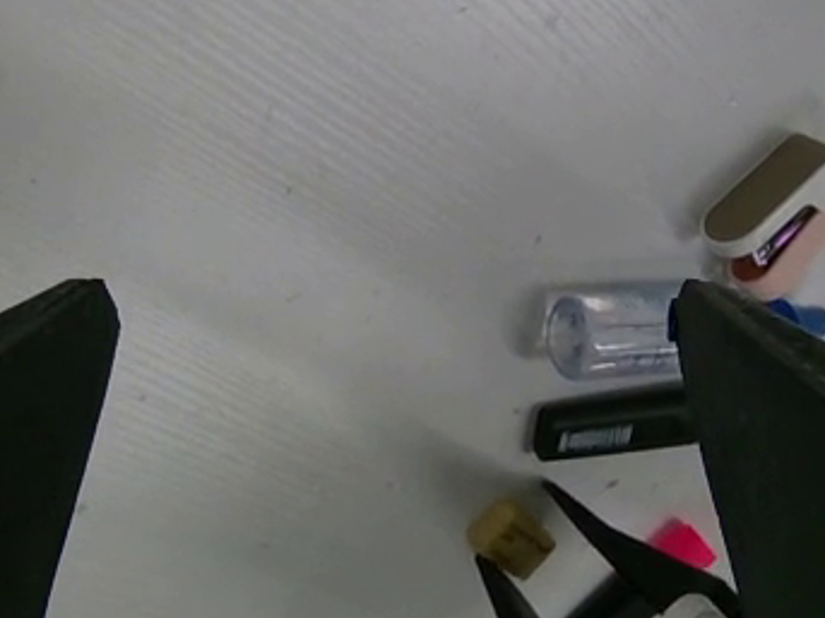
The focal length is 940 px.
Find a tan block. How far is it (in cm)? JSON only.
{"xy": [511, 530], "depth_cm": 37.9}
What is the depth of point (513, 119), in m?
0.326
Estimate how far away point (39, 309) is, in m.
0.127
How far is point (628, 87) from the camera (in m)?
0.340
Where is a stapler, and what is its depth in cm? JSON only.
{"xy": [778, 208], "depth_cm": 35.6}
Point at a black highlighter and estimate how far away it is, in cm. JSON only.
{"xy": [616, 429], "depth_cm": 38.0}
